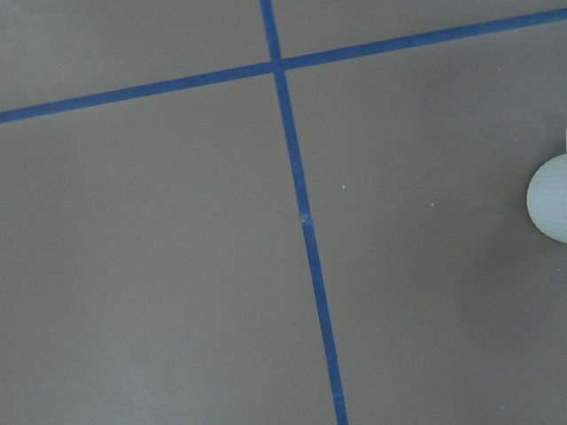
- Depth reading at pixel 35,381? Tell me briefly.
- Approximately 15.1 in.
- camera to pixel 517,343 distance pls
Answer in a sentence.
- I'd say 14.5 in.
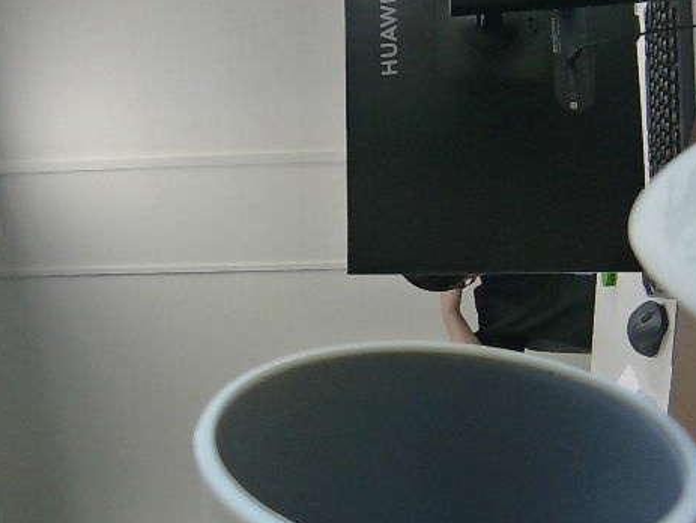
- Depth reading at pixel 498,335? Tell me briefly.
- Approximately 72.0 in.
- camera to pixel 92,169 distance pls
Answer in a sentence.
- I'd say 109.7 in.
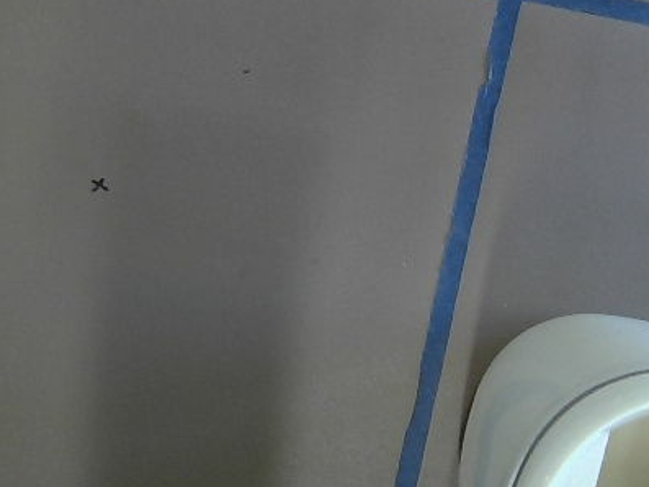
- Depth reading at pixel 250,277? Tell me briefly.
- Approximately 13.9 in.
- camera to pixel 51,17 distance pls
Answer in a sentence.
- I'd say 13.7 in.
